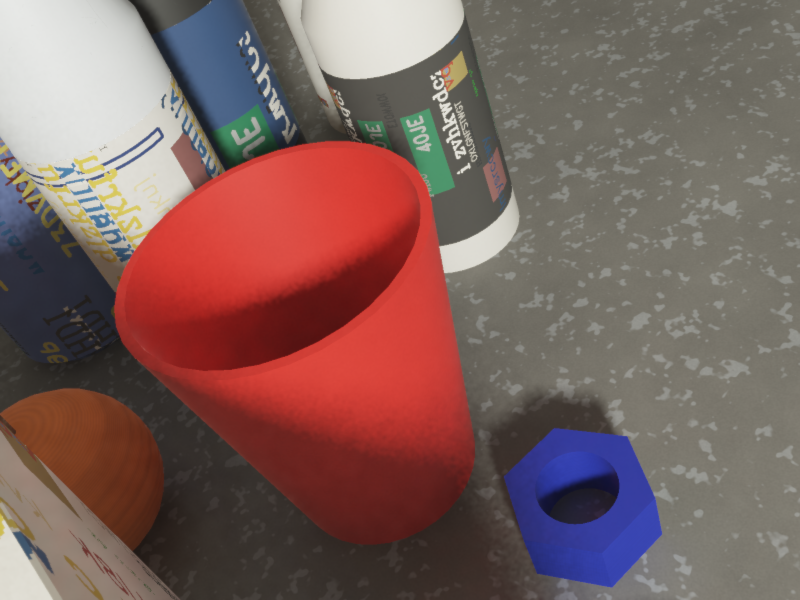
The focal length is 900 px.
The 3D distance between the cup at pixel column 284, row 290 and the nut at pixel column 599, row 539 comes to 12.7 cm.
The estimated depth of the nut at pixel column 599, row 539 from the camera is 24.7 cm.
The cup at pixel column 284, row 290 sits 29.9 cm from the camera.
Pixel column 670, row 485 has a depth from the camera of 27.4 cm.
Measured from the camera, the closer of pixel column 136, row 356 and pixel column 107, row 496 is pixel column 136, row 356.
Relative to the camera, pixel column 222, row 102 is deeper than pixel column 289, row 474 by 10.7 cm.
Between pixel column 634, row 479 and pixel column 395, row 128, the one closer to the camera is pixel column 634, row 479.
